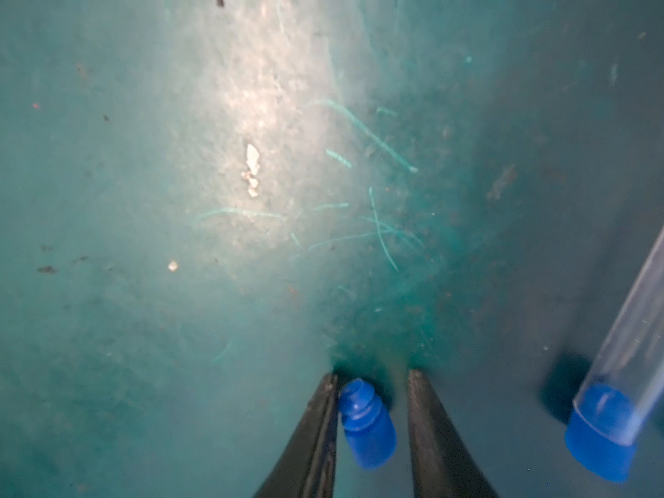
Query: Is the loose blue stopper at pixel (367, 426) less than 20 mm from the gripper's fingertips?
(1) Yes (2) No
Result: (1) Yes
